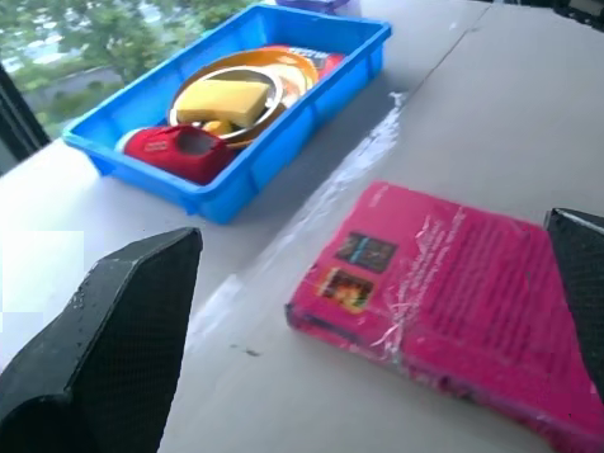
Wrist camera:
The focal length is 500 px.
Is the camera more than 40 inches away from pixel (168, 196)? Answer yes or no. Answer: no
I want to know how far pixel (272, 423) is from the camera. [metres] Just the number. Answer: 0.328
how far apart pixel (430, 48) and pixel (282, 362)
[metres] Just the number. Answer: 0.482
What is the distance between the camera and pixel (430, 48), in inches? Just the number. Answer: 25.7
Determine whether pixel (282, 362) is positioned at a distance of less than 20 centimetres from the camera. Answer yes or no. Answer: no
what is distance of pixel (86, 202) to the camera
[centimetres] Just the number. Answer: 52.1
